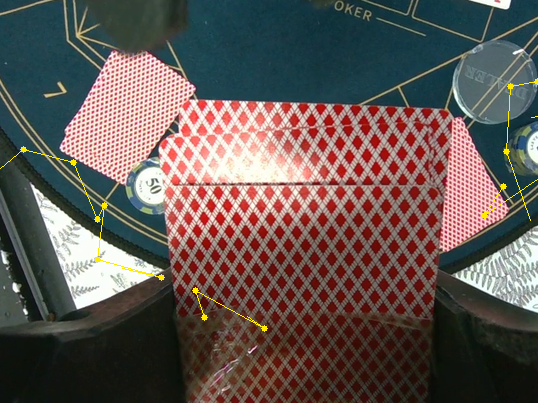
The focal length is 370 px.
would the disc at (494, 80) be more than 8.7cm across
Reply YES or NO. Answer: NO
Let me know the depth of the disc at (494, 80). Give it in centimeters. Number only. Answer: 28.4
